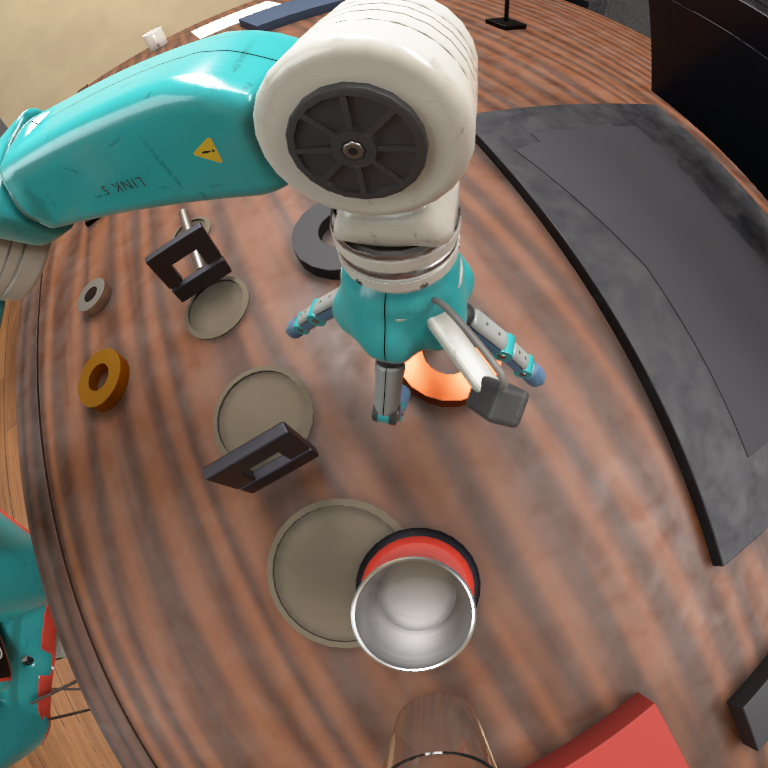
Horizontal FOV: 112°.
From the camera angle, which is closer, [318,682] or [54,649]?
[318,682]

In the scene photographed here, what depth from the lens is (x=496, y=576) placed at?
11.16 inches

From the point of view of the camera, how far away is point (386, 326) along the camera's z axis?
19.5 cm

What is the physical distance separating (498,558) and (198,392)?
326mm

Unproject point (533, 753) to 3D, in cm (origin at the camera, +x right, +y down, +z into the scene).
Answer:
(13.0, 32.0, 21.4)

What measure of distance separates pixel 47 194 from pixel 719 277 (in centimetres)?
61.0

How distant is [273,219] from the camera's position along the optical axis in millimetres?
455

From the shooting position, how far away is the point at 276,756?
0.232 metres

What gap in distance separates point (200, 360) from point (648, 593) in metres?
0.496

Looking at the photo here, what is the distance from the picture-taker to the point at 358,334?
0.675 feet

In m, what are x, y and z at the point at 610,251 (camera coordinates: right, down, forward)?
(0.250, -0.146, 0.366)

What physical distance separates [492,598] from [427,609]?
0.067 m

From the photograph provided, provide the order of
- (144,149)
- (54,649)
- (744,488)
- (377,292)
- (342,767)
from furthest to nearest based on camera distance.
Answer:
(54,649), (744,488), (342,767), (377,292), (144,149)

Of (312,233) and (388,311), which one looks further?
(312,233)

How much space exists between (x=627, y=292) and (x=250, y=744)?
579 mm

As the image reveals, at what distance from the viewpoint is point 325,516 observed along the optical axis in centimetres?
31.5

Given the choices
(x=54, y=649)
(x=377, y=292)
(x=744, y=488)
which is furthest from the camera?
(x=54, y=649)

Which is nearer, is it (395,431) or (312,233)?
(395,431)

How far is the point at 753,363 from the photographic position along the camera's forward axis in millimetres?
297

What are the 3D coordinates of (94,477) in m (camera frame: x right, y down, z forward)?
(-0.328, 0.106, 0.351)

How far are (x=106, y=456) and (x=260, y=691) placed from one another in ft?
0.968

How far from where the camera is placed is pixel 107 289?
44.1cm

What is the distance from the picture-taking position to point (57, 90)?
1.636 m
